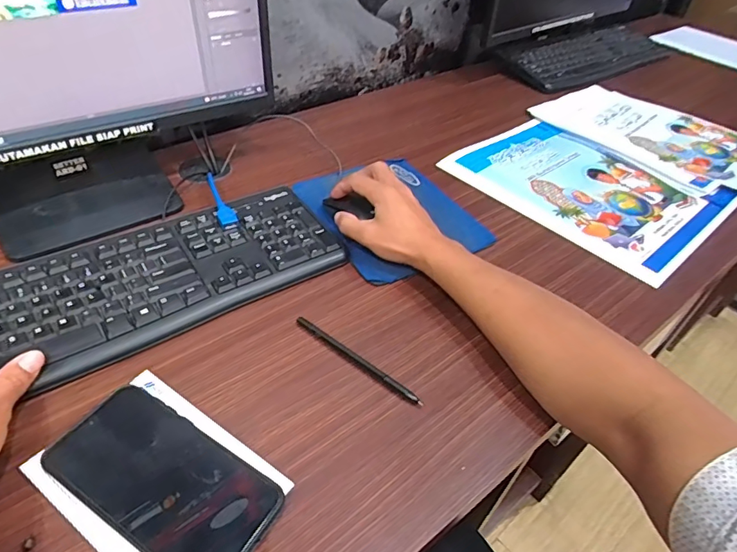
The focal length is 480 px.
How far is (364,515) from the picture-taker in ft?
1.082

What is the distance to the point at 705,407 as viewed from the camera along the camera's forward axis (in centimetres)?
33.2

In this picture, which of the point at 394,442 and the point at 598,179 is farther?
the point at 598,179

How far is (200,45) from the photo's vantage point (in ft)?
1.761

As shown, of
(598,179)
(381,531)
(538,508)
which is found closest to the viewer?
(381,531)

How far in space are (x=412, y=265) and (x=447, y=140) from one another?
1.285 ft

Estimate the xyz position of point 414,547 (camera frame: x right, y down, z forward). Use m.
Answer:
(0.031, 0.186, 0.321)

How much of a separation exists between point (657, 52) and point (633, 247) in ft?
3.289

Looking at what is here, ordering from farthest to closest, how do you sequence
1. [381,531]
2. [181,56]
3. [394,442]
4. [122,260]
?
[181,56], [122,260], [394,442], [381,531]

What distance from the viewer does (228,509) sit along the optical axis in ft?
1.018

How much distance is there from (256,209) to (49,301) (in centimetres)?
22.5

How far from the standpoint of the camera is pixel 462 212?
0.604 metres

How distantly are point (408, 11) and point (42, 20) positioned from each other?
0.607m

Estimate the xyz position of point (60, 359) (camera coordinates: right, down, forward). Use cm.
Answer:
(-25.2, 6.9, 38.3)

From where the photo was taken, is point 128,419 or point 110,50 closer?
point 128,419

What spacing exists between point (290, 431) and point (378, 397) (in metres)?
0.078

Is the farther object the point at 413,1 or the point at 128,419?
the point at 413,1

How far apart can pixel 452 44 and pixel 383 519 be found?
0.917 metres

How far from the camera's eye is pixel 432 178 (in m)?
0.694

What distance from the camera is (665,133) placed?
85.0 cm

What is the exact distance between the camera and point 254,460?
1.123 ft

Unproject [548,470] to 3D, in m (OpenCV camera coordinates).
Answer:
(0.408, 0.441, 1.075)

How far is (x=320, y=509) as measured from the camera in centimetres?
33.1
